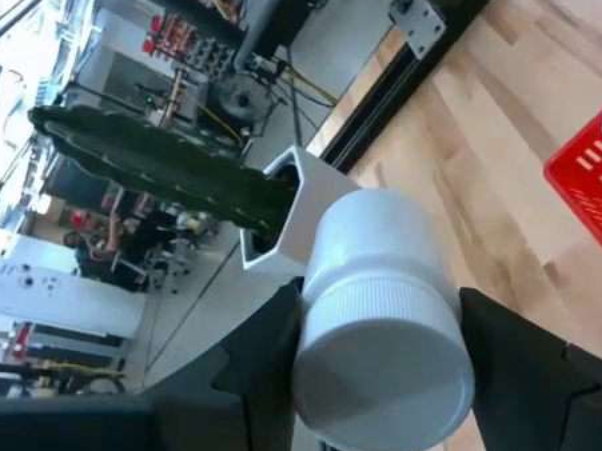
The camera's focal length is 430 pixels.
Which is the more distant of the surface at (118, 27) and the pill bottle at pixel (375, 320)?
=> surface at (118, 27)
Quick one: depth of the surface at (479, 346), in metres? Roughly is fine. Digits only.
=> 0.08
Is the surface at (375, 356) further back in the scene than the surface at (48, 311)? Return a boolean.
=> False
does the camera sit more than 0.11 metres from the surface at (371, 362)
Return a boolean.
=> False
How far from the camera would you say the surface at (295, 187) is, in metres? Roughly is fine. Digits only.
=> 0.47
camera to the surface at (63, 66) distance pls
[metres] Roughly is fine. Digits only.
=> 3.88
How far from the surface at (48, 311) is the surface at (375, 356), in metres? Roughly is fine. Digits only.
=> 5.09
